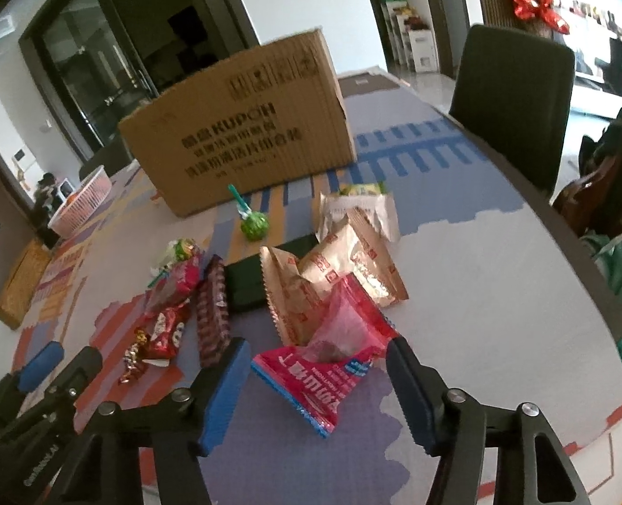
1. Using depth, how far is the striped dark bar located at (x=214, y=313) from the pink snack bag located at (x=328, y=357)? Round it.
0.09m
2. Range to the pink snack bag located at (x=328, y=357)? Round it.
0.12m
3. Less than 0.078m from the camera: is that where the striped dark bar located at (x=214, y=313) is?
no
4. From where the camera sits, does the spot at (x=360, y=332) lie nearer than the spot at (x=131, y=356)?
yes
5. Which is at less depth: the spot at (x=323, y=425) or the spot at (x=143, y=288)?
the spot at (x=323, y=425)
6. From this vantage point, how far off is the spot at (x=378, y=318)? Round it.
0.14m
